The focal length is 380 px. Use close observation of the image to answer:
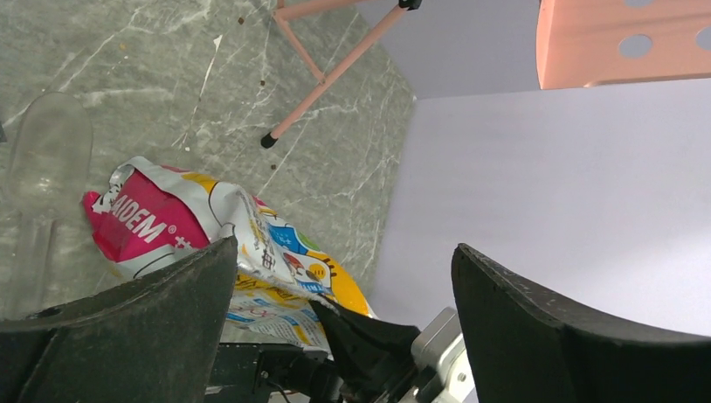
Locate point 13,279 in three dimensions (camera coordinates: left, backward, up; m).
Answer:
(0.336, -0.370, -0.076)

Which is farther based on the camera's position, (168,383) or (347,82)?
(347,82)

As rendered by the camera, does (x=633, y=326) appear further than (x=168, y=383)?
No

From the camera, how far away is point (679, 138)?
76.3cm

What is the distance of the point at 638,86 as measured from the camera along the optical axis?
32.69 inches

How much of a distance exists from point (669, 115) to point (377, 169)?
0.64m

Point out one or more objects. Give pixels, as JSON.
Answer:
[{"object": "clear plastic scoop", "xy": [44, 158]}]

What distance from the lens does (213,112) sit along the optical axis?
21.42 inches

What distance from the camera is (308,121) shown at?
715mm

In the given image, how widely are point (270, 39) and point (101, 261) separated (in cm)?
41.4

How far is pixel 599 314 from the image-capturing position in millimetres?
83

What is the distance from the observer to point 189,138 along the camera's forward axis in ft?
1.69

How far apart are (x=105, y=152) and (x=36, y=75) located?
94 millimetres

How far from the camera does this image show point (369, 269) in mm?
944

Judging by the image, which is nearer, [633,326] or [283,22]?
[633,326]

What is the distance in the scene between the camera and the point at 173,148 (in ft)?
1.63

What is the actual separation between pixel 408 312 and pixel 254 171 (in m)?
0.54

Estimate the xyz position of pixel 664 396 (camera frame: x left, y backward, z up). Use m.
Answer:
(-0.041, -0.049, -0.026)
